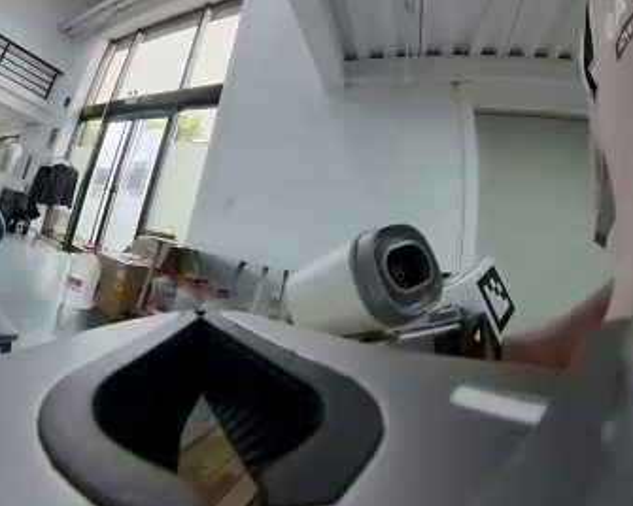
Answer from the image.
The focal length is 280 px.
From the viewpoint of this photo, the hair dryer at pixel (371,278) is 0.19 metres away.
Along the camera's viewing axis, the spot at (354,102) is 2.38 metres out.
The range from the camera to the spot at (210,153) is 2.63 metres.
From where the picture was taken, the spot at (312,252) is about 2.42 metres away.
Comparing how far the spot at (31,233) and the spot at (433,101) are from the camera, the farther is the spot at (31,233).
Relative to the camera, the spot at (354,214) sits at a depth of 2.37 metres.
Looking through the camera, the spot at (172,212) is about 3.00 metres away.
